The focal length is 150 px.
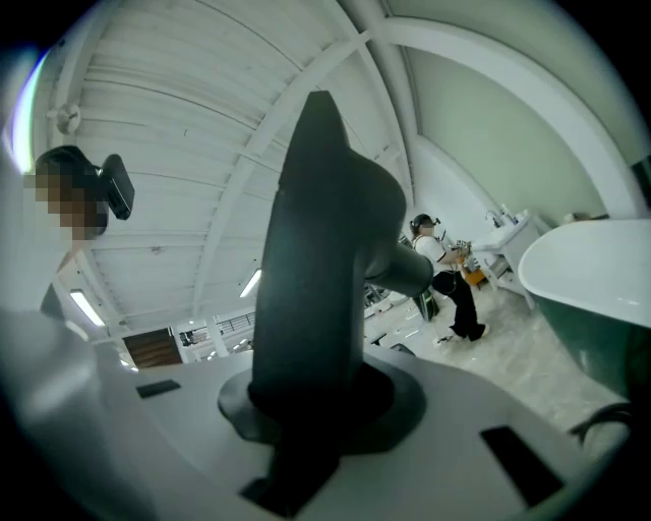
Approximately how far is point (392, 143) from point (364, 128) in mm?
825

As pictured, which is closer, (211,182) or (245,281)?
(211,182)

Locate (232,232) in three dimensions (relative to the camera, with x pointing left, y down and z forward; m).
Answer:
(1.465, -0.477, 2.144)

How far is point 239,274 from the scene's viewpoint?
129.06 inches

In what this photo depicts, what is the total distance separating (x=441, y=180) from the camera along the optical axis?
2114 millimetres

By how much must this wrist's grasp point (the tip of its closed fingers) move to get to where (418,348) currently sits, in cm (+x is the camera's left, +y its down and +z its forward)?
(-135.4, 120.1, 178.2)

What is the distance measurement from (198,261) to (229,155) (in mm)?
1802

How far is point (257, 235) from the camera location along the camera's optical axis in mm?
2583

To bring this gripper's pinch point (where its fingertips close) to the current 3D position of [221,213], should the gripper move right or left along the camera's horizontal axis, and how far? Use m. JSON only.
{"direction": "left", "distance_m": 1.288}

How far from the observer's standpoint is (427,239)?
4.363 feet

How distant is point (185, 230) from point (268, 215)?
3.972 feet

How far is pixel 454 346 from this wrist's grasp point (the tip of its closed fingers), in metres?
2.178

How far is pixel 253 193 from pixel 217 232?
0.706 meters

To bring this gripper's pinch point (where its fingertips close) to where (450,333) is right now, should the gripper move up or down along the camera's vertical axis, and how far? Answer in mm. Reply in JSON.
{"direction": "down", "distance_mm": 913}

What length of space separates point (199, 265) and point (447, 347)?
382.2 centimetres

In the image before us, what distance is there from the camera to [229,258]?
2.612 metres

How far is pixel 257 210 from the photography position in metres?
2.082

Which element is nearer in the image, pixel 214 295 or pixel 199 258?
pixel 199 258

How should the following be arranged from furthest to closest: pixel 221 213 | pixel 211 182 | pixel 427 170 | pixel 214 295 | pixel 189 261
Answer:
pixel 214 295 > pixel 427 170 > pixel 189 261 > pixel 221 213 > pixel 211 182

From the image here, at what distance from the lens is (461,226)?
262.7 centimetres

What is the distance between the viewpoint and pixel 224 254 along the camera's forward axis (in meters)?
2.439

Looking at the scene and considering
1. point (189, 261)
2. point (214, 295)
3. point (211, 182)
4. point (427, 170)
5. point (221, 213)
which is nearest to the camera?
point (211, 182)

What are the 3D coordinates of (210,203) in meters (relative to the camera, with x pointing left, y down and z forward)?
(1.396, -0.721, 1.510)

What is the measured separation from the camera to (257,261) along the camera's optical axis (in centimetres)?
329.0

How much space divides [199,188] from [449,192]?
3.714 metres

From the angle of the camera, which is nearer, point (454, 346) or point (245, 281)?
point (454, 346)

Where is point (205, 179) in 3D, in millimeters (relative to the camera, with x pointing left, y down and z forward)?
(1280, -887, 1260)
